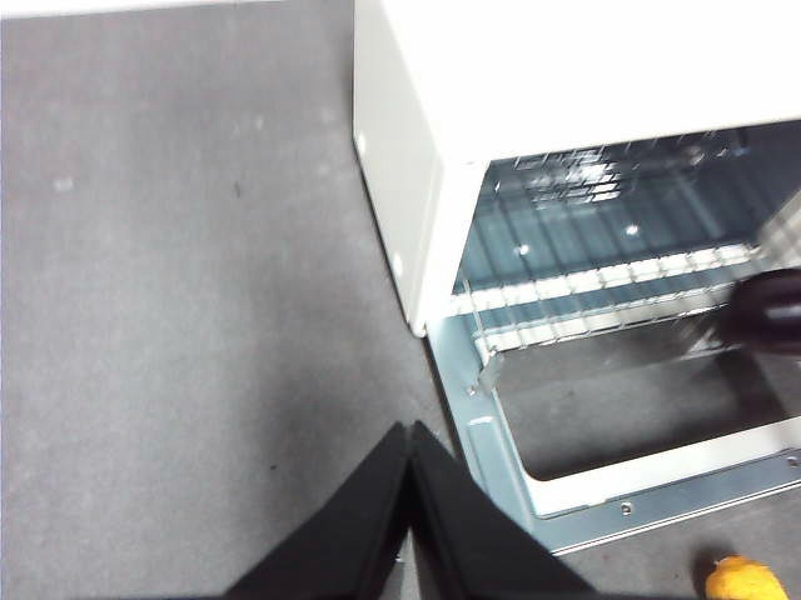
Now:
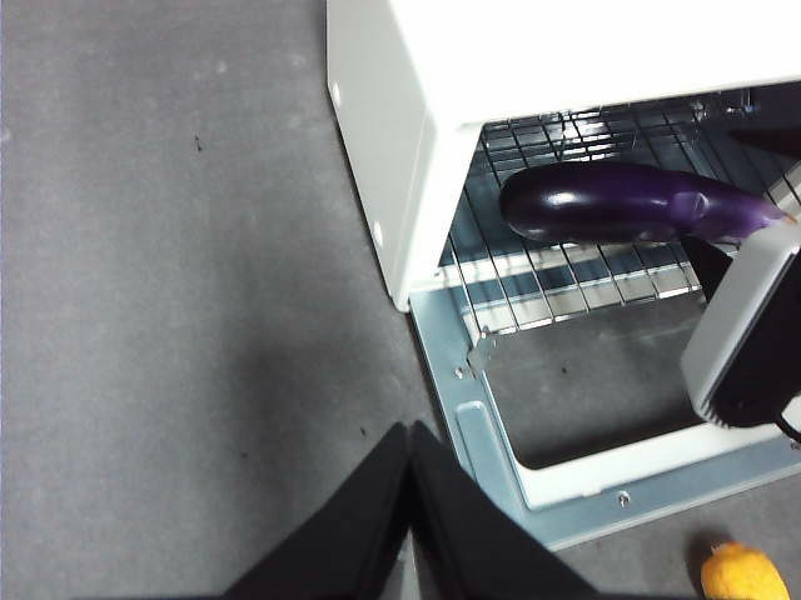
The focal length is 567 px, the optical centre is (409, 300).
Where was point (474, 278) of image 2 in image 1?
[485, 306]
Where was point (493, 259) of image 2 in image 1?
[503, 289]
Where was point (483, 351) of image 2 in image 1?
[492, 369]
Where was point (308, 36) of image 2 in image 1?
[336, 95]
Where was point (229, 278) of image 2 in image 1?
[262, 307]
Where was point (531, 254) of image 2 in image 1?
[537, 285]
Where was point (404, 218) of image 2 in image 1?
[419, 248]
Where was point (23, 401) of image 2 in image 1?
[76, 416]
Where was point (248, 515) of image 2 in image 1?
[276, 522]
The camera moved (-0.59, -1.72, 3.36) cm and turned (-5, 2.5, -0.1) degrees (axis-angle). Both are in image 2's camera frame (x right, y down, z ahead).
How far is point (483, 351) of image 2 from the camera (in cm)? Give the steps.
Same point in image 1: (492, 369)
Lens distortion: small
Without the rotation = (492, 369) rotated by (5, -2.5, 0.1) degrees = (466, 319)
Parallax in y = 319 − 351 = -32 px
Pixels from centre = 319 − 300 = 19 px
Depth = (focal length × move down − pixels from centre × move ahead) / parallax = (567 × (-1.72) − 19 × 3.36) / (-32) = (-975.24 − 63.84) / (-32) = -1039.08 / (-32) = 32.5 cm
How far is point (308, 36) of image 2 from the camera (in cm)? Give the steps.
Same point in image 1: (336, 95)
Lens distortion: small
Without the rotation = (336, 95) rotated by (5, -2.5, 0.1) degrees = (308, 35)
Parallax in y = 35 − 36 = -1 px, too small to triangulate
Estimated depth ≈ 52.5 cm
